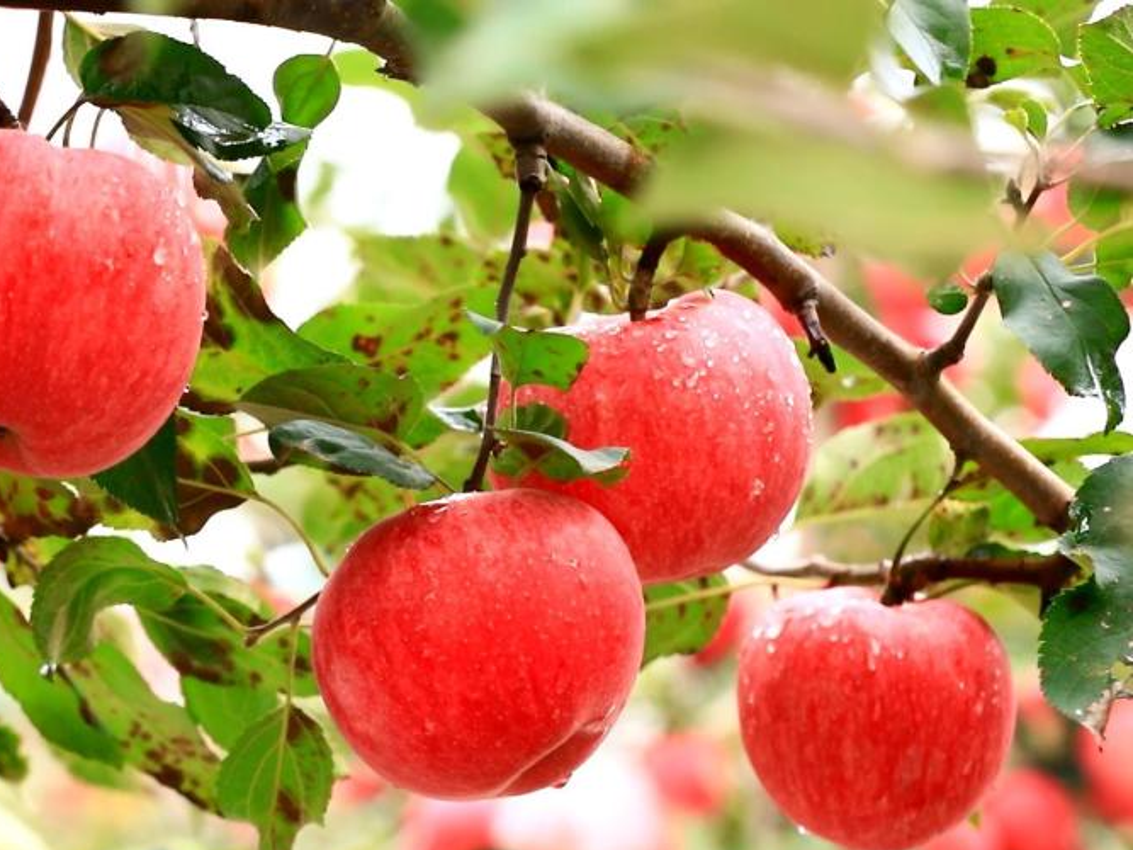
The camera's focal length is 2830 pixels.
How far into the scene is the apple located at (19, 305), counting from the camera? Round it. Roughly 24 in
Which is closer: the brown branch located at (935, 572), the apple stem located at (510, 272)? The apple stem
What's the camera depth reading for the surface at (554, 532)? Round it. Roughly 27 in
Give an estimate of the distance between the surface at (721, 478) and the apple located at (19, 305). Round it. Roughly 8 in
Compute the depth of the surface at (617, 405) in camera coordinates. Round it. Roughly 29 in
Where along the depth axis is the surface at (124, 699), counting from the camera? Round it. Roughly 34 in
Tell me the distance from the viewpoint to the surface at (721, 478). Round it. Roughly 29 in
